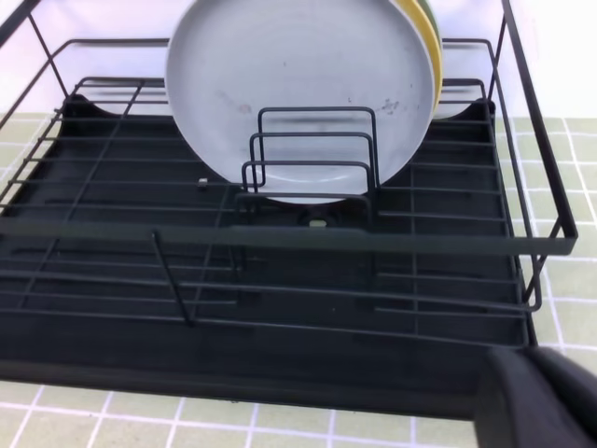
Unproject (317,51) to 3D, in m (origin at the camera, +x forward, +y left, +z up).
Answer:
(0.367, -0.019, 0.121)

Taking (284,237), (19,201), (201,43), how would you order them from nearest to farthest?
(284,237), (201,43), (19,201)

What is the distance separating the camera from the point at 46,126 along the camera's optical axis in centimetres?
55.8

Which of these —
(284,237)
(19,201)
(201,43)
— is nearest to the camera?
(284,237)

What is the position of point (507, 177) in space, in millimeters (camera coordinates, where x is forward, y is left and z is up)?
(458, -175, 50)

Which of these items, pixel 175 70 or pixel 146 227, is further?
pixel 175 70

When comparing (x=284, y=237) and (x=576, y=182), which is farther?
(x=576, y=182)

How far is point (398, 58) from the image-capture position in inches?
14.27

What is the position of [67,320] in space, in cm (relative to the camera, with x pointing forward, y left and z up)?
(38.7, 15.0, -5.4)

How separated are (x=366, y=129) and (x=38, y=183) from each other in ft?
0.93

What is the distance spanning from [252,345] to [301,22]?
0.672ft

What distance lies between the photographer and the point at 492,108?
485mm

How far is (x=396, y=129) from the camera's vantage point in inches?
15.54

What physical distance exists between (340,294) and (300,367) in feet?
0.20

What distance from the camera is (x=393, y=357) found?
35.0cm

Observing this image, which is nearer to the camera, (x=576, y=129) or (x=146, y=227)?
(x=146, y=227)

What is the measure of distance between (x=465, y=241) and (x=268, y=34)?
189mm

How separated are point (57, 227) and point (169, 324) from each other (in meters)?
0.11

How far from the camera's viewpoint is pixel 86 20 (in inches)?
20.03

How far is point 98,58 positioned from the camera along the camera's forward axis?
53.6 centimetres

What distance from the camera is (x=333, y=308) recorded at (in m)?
0.38

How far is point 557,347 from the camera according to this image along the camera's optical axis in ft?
1.16

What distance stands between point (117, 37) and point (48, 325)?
27.3cm
